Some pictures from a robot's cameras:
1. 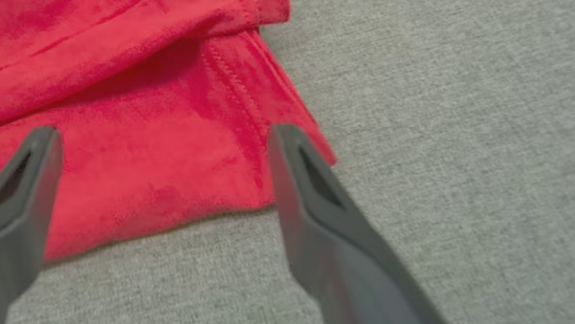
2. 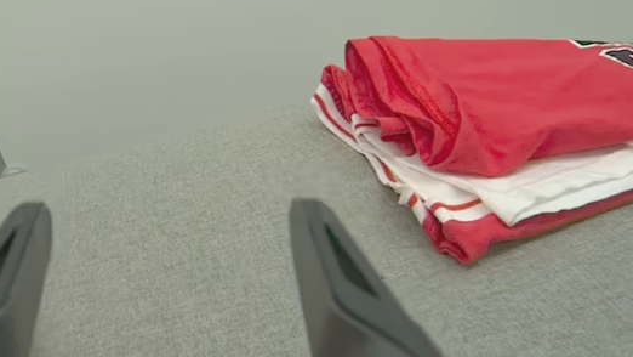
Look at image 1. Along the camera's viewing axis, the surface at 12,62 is 17.5 cm out.
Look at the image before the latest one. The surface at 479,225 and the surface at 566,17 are 9.0 cm apart.
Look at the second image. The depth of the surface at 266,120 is 47.8 cm.
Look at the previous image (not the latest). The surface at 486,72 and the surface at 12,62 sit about 16.9 cm from each other.
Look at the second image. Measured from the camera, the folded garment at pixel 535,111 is 36.8 cm away.
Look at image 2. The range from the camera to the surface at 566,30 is 92.6 cm.
